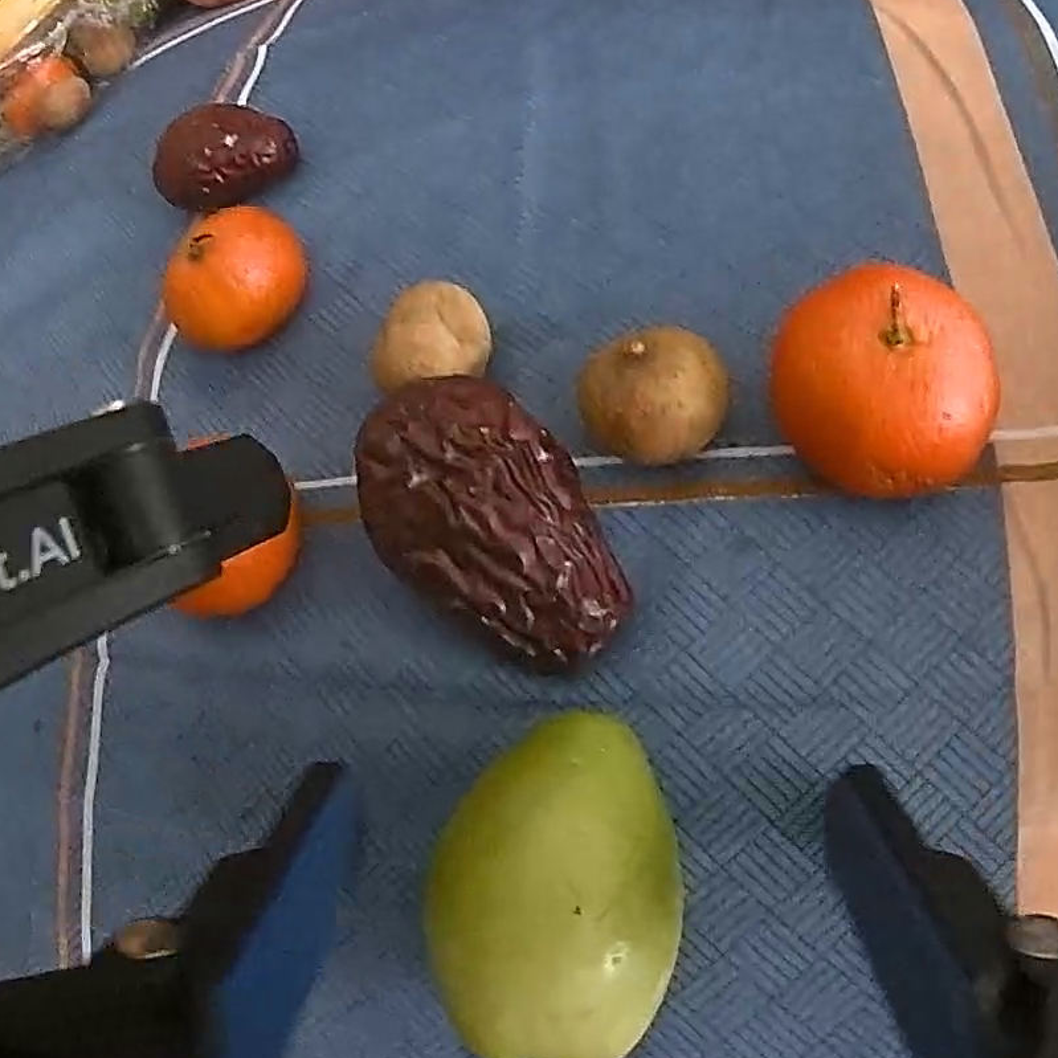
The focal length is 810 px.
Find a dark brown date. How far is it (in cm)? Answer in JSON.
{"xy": [476, 507], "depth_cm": 12.4}
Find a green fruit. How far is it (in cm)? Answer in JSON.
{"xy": [550, 907], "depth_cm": 9.6}
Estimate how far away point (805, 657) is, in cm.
12.9
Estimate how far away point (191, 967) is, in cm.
6.7
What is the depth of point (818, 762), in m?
0.12
